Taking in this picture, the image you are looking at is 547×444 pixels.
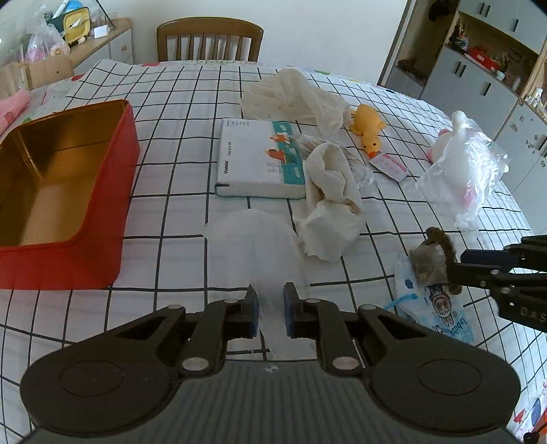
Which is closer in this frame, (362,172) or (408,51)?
(362,172)

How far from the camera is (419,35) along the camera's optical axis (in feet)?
6.551

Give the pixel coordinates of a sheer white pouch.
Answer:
(255, 239)

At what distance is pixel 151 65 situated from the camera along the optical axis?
43.4 centimetres

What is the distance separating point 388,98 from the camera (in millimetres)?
502

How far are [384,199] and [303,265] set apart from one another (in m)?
0.141

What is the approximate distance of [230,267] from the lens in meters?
0.198

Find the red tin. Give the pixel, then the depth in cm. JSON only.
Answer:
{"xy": [68, 239], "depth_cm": 11.8}

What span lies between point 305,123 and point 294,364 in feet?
1.135

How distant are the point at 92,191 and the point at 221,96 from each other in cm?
29.3

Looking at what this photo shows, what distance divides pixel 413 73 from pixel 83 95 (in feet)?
10.111

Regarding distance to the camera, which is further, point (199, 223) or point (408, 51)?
point (408, 51)

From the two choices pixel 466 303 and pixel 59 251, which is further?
pixel 466 303

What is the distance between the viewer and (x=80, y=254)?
0.130 meters

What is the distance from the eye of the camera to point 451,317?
191 mm

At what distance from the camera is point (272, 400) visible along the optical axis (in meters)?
0.048

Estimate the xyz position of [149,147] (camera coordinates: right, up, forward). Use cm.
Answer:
(-14.4, 9.5, 26.9)

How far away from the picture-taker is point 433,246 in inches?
7.79

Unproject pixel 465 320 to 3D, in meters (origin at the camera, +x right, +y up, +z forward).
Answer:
(0.196, -0.094, 0.190)
